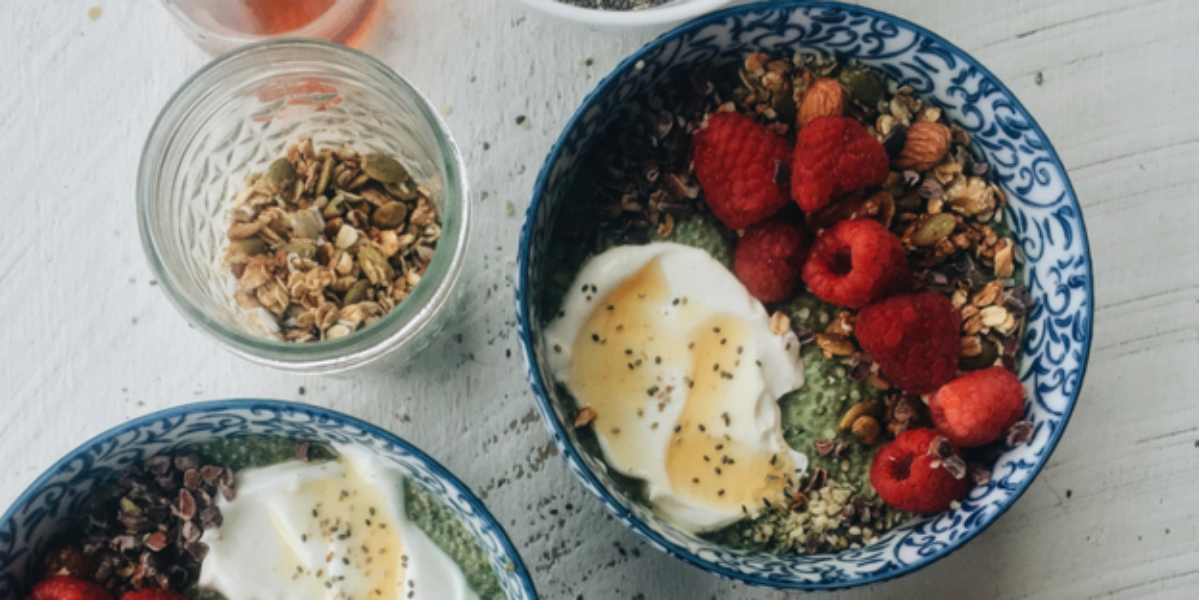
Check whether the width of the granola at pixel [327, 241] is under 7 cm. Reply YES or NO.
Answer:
YES
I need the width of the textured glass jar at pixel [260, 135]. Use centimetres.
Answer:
7.9 cm
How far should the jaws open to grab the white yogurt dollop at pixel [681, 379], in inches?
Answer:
2.0 in
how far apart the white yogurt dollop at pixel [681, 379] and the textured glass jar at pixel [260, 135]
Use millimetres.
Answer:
119 mm
